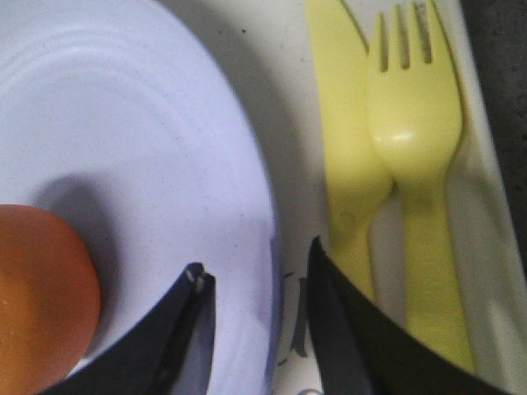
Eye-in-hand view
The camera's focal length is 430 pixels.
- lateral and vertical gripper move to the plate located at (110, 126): 61 mm left and 26 mm up
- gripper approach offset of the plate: 77 mm
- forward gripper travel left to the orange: 20 mm
